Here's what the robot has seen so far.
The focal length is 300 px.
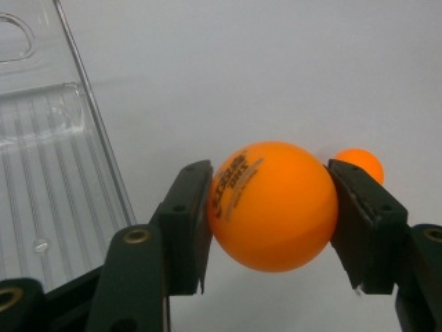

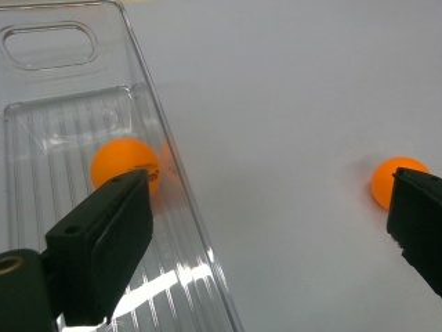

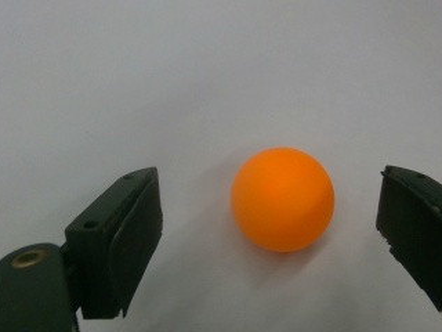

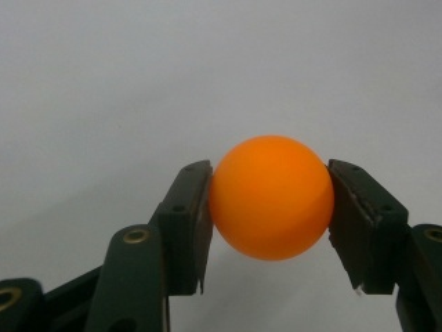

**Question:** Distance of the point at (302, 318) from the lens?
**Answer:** 5.9in

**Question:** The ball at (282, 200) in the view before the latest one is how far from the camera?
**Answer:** 3.9in

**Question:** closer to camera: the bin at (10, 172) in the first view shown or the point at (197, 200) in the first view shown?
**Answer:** the point at (197, 200) in the first view shown

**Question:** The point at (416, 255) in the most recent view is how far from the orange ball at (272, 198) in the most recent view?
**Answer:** 1.3in

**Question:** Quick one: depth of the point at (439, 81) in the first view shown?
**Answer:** 12.6in

